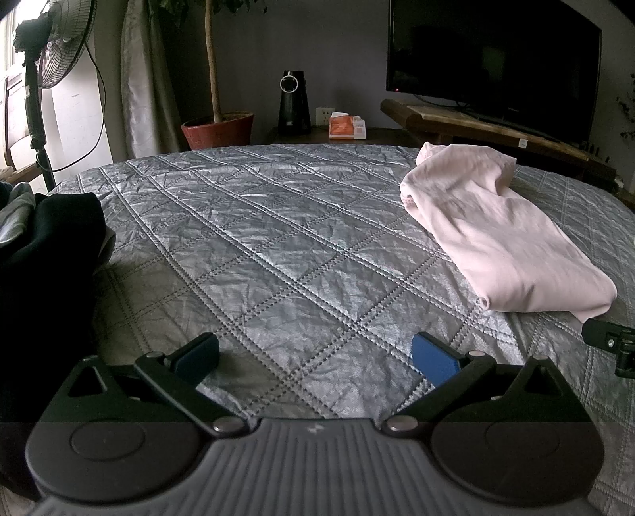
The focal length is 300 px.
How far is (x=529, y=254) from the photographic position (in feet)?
0.614

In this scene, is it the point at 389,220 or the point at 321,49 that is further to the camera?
the point at 321,49

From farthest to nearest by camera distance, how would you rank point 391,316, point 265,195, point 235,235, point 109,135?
point 109,135
point 265,195
point 235,235
point 391,316

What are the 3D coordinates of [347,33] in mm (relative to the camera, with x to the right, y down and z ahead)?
(141, -1099, 1041)

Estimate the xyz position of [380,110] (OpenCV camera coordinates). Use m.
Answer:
(0.307, -0.784, 1.284)

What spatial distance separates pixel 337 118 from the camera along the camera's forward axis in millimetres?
1080

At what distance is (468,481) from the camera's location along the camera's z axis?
43 mm

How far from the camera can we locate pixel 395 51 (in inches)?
34.16

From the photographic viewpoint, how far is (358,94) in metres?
1.230

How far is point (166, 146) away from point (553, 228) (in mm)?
1240

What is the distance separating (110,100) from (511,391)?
1.317 metres

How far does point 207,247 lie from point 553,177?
2.172 feet

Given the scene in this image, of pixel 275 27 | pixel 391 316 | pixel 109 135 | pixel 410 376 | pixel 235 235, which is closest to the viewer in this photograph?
pixel 410 376

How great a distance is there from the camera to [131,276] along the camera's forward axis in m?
0.222

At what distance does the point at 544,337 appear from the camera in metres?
0.168

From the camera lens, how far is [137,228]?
28.5cm

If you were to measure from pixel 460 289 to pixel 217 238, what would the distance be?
215 mm

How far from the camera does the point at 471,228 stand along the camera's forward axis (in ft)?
0.715

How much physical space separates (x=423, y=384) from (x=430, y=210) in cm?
14.4

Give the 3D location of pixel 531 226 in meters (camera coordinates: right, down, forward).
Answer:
(0.212, -0.044, 0.237)

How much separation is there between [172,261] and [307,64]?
1.313 meters

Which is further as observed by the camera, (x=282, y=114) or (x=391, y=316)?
(x=282, y=114)
